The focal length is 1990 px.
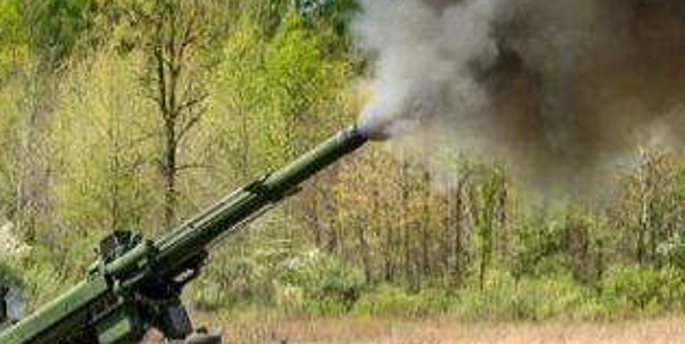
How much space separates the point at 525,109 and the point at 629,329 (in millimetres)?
24827

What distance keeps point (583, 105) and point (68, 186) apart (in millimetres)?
37794

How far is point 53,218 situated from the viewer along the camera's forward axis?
2361 inches

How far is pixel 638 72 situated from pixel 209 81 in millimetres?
43583

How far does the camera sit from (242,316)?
132ft

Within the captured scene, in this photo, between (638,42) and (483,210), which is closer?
(638,42)

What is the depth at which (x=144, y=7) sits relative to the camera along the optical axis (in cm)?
4349

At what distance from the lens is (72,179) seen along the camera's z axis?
49484mm

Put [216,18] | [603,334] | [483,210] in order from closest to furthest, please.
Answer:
[603,334]
[216,18]
[483,210]

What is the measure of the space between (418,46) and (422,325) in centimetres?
2783

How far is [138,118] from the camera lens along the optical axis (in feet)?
165

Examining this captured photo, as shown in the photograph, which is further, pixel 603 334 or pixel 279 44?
pixel 279 44

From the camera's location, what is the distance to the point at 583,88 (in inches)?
483

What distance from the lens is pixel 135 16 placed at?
43.4m

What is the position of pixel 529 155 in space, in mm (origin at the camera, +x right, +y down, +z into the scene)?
(1196, -104, 12672)

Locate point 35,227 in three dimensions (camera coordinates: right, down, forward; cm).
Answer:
(-913, 165, 6022)

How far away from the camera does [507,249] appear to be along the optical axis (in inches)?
2180

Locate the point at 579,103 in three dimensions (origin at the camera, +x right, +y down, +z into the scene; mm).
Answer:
(1482, -429, 12365)

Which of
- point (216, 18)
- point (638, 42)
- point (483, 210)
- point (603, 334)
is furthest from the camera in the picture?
point (483, 210)

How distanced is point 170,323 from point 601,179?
297 centimetres

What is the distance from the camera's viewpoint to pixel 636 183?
5542 cm

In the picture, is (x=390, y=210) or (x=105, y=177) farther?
(x=390, y=210)

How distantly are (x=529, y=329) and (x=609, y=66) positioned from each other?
25714 mm
